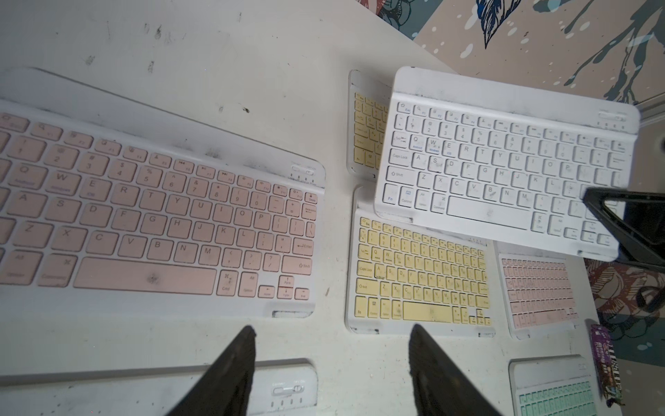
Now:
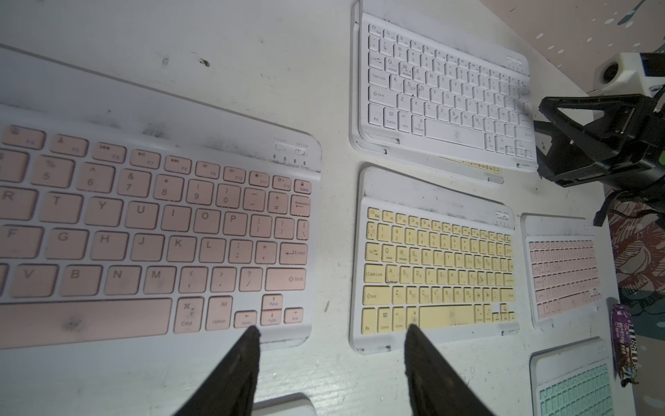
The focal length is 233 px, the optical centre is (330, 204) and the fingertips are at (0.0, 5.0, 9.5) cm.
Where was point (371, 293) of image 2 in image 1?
[362, 284]
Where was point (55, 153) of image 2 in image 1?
[152, 164]
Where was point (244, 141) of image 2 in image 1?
[271, 163]
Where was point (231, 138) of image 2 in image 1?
[263, 161]
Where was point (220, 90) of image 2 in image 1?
[255, 128]
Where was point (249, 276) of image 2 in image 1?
[270, 260]
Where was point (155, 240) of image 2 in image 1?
[208, 227]
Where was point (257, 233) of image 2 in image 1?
[277, 229]
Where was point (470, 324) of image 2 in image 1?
[449, 322]
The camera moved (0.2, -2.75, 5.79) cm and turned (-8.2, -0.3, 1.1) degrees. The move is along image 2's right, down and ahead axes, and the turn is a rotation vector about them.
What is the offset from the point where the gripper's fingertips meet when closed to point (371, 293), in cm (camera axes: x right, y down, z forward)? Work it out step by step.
In image 1: (362, 284)
Lens distortion: small
With the camera's turn undone = (362, 284) rotated by (8.2, 0.3, -1.1) degrees = (363, 248)
Disparity in y = 248 - 293 = -45 px
Pixels from centre = 248 - 204 = 44 px
Depth = (focal length · move down - pixels from centre · move ahead) / disparity = (233 · (-2.75) - 44 · 5.79) / (-45) = (-640.75 - 254.76) / (-45) = -895.51 / (-45) = 19.9 cm
Right of the camera ≈ 3.4 cm
Down from the camera ≈ 7.1 cm
From the fingertips = (right, down, depth) - fingertips = (3.4, 7.1, 19.9) - (0.0, 5.0, 9.5) = (3.4, 2.1, 10.4) cm
Between the fingers? no
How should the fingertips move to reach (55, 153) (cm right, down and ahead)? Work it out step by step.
In image 1: (152, 164)
Lens distortion: small
With the camera's turn undone = (152, 164) rotated by (8.2, 0.3, -1.1) degrees = (147, 132)
Disparity in x = 147 - 55 = 92 px
Pixels from centre = 147 - 330 = -183 px
Depth = (focal length · move right - pixels from centre · move ahead) / disparity = (233 · 0.2 - (-183) · 5.79) / 92 = (46.6 - (-1059.57)) / 92 = 1106.17 / 92 = 12.0 cm
Right of the camera ≈ -14.3 cm
Down from the camera ≈ -2.5 cm
From the fingertips = (right, down, depth) - fingertips = (-14.3, -2.5, 12.0) - (0.0, 5.0, 9.5) = (-14.3, -7.5, 2.5) cm
Between the fingers? no
